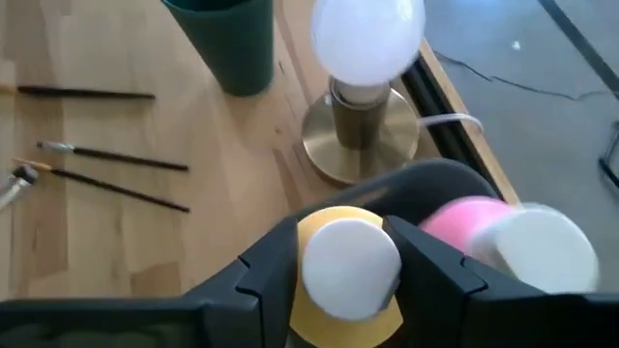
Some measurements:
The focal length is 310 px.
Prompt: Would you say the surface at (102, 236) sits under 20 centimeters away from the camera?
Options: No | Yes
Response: No

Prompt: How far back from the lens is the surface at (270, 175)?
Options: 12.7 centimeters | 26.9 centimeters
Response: 26.9 centimeters

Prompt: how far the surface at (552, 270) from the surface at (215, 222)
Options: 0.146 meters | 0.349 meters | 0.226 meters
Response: 0.226 meters

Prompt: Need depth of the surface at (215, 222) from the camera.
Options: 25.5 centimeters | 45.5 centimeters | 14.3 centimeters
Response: 25.5 centimeters

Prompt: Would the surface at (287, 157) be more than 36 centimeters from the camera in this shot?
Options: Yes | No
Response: No

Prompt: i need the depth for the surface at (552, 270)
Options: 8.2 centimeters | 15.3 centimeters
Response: 8.2 centimeters

